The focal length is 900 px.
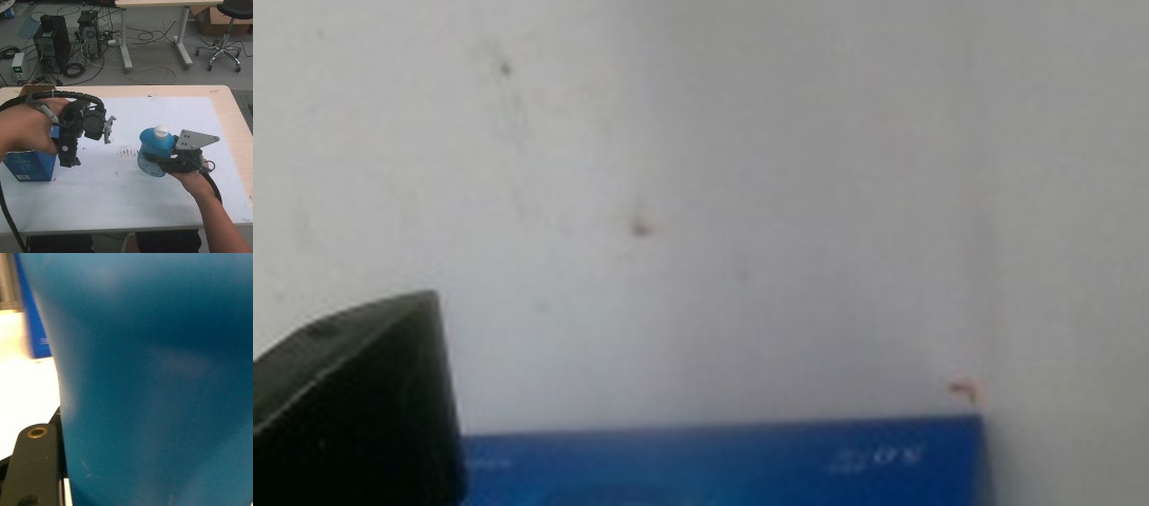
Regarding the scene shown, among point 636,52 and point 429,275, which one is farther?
point 429,275

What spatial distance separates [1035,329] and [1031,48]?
9.8cm

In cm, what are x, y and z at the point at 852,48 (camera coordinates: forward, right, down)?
(29.9, 5.1, -6.8)

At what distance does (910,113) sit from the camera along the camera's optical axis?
11.79 inches

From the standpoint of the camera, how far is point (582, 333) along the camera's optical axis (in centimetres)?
37.4

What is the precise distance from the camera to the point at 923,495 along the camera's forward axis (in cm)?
28.6

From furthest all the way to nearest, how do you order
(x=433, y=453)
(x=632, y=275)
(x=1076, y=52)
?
(x=632, y=275) → (x=1076, y=52) → (x=433, y=453)

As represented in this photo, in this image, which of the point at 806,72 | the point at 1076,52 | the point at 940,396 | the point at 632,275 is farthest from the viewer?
the point at 632,275

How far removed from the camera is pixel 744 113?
319 mm

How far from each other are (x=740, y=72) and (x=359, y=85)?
6.08 inches

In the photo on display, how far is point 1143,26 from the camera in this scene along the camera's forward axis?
267 millimetres

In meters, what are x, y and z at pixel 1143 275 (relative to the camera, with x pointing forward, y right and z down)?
(0.291, 0.150, 0.007)

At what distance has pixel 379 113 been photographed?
0.370 m

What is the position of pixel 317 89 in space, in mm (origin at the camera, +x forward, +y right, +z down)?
(375, -149, -64)

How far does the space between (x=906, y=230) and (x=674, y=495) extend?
12.6 centimetres

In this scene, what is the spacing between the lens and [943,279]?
315 mm

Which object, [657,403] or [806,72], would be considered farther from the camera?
[657,403]

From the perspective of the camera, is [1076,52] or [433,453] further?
[1076,52]

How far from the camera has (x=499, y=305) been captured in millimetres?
382

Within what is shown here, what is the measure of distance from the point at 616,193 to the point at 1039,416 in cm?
17.9

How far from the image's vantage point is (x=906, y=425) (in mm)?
332

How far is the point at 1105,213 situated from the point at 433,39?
0.250 m

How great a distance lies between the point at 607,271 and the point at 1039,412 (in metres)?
0.173
